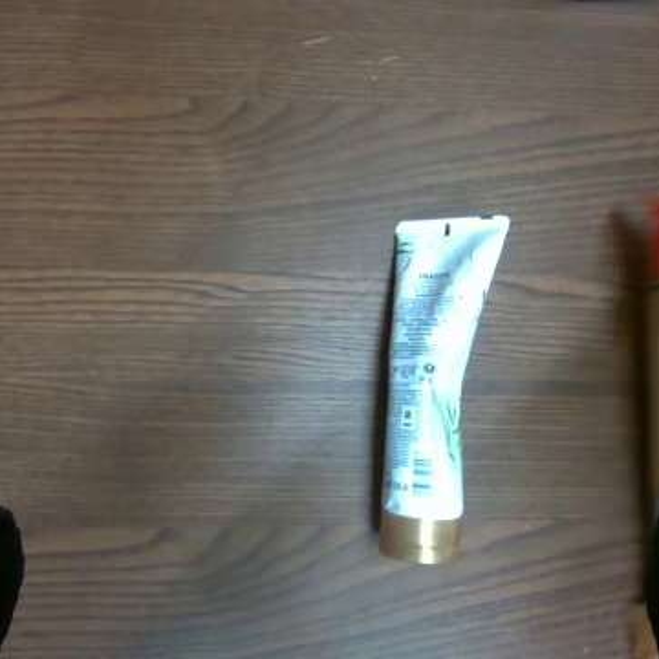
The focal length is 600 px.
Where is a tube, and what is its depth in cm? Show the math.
Pixel: (449, 249)
Opposite edges: (433, 563), (452, 220)
Span in the image = √((452 − 433)² + (563 − 220)²) = 344 px
True span ≈ 20.8 cm
Distance = focal length × true span ÷ span in the image = 600 × 20.8 ÷ 344 = 36.3 cm
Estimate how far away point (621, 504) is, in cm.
39.5
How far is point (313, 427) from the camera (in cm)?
38.5
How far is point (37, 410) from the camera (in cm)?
37.2
